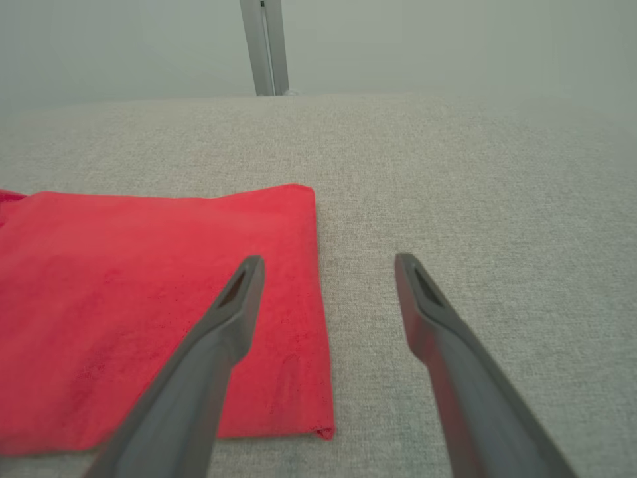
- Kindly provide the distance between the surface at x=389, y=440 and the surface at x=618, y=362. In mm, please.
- 123 mm
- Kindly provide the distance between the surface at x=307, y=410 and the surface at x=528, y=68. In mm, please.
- 795 mm
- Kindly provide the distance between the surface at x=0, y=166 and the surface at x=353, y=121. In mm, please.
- 340 mm
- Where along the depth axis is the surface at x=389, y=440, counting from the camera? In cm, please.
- 14.3 cm
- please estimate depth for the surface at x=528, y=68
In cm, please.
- 65.4 cm
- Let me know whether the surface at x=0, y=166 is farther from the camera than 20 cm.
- yes
